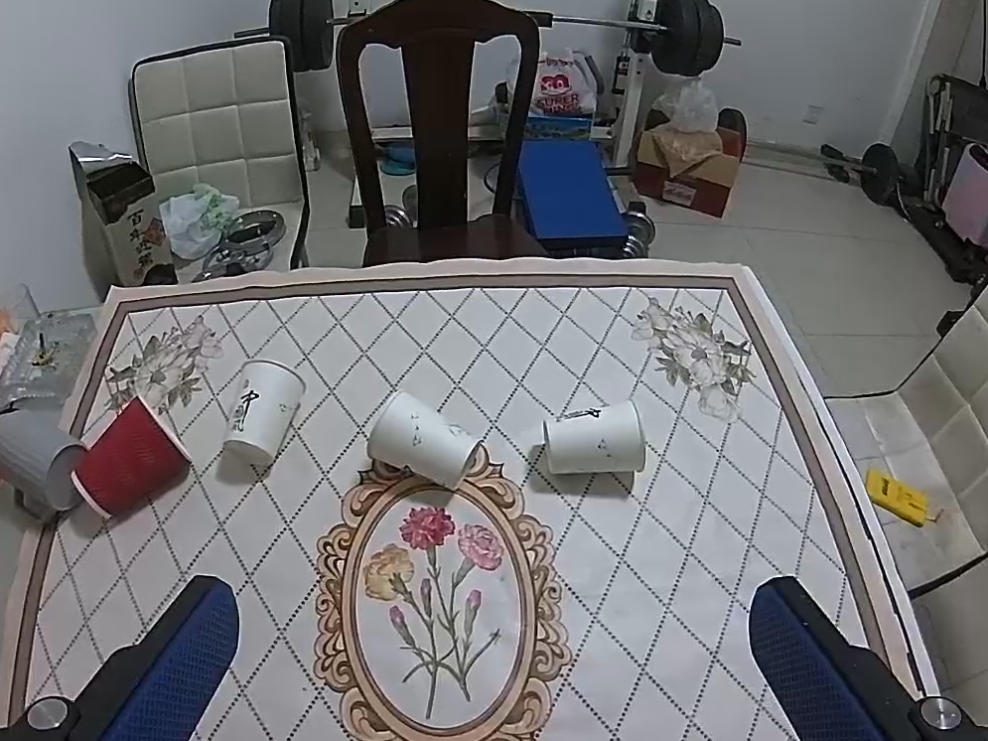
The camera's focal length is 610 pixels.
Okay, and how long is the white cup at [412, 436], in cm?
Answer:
9.5 cm.
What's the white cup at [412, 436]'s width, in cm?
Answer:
5.7 cm.
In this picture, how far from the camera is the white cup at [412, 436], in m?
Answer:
0.550 m.
